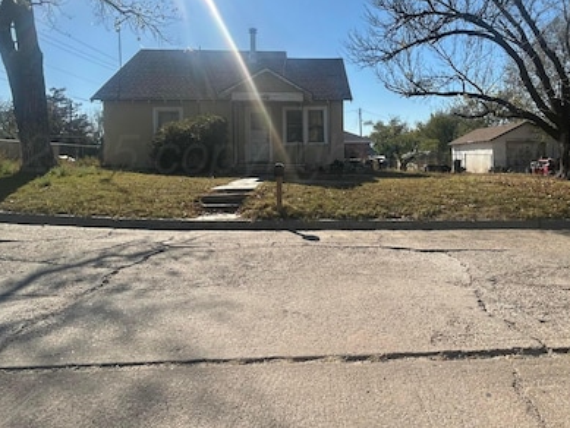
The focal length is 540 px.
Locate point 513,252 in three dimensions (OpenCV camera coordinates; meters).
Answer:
(3.19, 0.55, 7.34)

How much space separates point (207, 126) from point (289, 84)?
3.97 meters

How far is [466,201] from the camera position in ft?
36.6

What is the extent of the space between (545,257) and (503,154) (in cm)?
3847

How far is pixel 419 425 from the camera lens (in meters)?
3.00

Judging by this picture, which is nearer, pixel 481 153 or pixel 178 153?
pixel 178 153

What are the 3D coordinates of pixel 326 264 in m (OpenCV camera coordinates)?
(0.53, 0.63, 6.97)

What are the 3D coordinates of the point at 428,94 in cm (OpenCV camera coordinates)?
(561, -467, 2042)

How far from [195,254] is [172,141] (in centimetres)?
1231

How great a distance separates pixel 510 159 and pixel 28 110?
117 ft

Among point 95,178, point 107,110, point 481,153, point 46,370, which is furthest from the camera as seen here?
point 481,153

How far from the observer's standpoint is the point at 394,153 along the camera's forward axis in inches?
2566

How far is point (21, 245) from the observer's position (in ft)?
28.3

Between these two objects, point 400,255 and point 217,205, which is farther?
point 217,205

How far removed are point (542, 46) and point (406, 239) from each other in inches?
548

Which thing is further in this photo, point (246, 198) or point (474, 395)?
point (246, 198)

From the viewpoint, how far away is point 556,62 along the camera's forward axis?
1840 centimetres

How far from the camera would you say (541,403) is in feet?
10.3

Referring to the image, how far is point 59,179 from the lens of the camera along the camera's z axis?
15308 mm

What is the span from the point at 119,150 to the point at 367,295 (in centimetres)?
1996

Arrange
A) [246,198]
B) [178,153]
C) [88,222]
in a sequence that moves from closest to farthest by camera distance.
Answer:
[88,222]
[246,198]
[178,153]

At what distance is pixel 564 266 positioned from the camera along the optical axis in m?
6.47

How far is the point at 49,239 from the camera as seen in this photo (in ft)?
29.7
